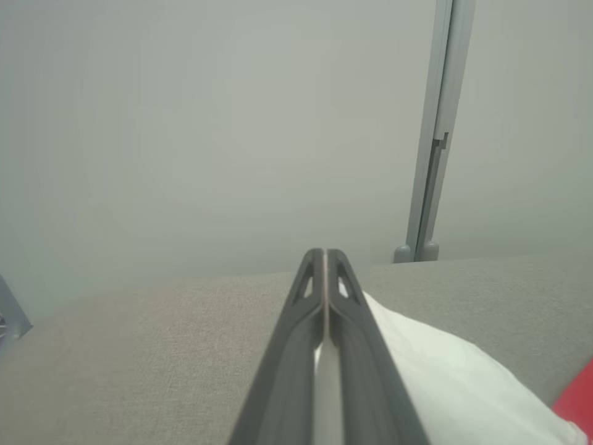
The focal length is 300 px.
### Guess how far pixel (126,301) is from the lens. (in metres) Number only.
0.396

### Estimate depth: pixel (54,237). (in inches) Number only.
27.0

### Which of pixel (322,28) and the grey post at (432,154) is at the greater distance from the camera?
grey post at (432,154)

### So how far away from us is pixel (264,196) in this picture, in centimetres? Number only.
65.4

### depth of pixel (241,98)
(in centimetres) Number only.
57.7

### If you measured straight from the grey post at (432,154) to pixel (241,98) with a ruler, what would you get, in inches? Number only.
16.0

